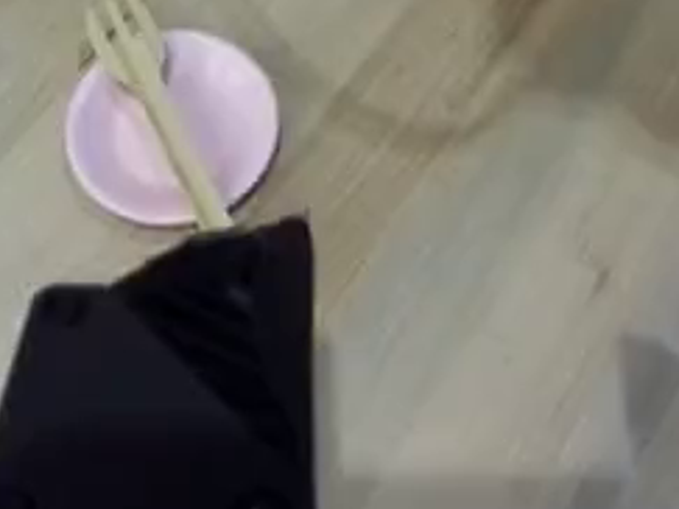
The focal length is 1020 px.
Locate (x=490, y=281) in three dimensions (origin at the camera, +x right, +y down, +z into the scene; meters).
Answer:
(0.054, 0.009, 0.367)

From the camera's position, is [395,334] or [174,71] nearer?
[395,334]

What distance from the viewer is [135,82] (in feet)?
1.227

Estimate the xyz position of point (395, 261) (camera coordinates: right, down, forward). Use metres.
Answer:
(0.020, 0.002, 0.370)

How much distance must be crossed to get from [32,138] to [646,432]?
0.246 metres

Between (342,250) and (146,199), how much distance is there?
0.241 ft

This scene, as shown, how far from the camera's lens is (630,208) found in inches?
14.79

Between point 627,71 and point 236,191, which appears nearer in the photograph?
point 236,191

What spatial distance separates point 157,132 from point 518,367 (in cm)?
15.5

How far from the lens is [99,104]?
38.0 centimetres

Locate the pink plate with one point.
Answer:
[227,138]

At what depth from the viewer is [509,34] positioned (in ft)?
1.306

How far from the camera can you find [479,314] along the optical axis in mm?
363

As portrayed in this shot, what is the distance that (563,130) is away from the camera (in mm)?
386

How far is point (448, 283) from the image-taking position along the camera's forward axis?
0.367 metres

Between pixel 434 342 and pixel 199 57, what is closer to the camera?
pixel 434 342

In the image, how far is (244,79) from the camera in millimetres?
382

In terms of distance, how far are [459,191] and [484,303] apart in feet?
0.142
